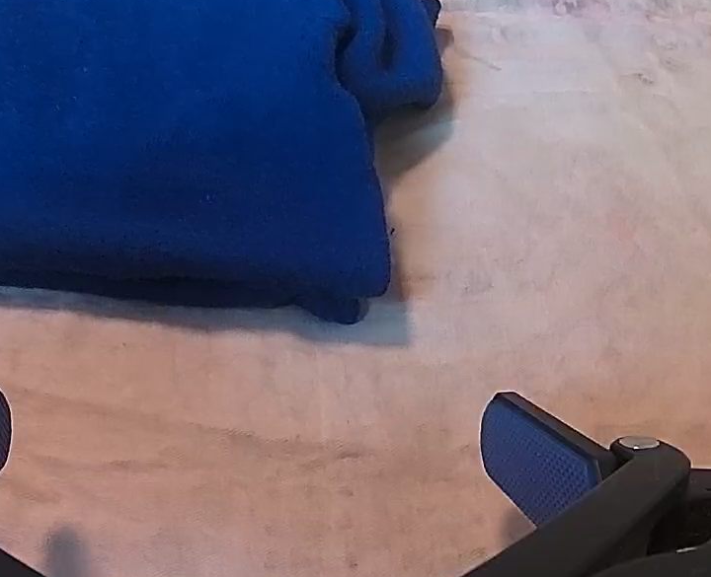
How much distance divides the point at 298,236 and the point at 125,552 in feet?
0.328

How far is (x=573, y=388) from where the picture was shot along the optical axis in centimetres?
20.2

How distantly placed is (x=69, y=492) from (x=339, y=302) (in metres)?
0.094

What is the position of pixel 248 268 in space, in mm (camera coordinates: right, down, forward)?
(-30, -5, 205)

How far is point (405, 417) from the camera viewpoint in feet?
0.631

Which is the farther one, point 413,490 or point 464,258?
point 464,258

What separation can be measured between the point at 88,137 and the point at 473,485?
159 millimetres

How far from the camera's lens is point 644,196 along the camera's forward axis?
269 mm

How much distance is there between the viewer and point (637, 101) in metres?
0.321

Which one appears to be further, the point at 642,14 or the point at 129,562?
the point at 642,14

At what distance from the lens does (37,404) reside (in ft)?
0.605

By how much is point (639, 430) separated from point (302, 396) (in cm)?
9.4

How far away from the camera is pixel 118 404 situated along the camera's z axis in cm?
18.8

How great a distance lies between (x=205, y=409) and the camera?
19.0cm

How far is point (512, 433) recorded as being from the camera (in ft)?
0.425

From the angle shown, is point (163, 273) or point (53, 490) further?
point (163, 273)

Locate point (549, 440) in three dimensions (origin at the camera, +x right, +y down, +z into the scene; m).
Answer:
(0.032, 0.025, 0.117)

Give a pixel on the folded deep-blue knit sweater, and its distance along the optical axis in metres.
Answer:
(127, 112), 0.230 metres
